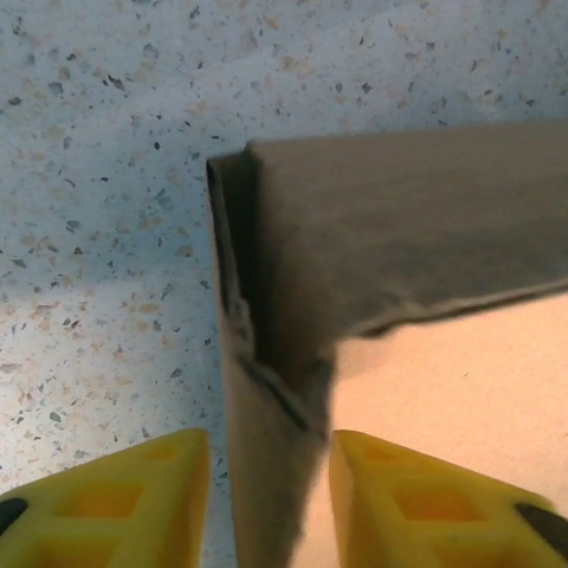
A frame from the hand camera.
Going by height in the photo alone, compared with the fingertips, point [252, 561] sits lower.
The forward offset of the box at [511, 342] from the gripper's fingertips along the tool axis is 51 mm.
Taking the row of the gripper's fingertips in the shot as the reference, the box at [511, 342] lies above it.
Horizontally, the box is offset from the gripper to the right.
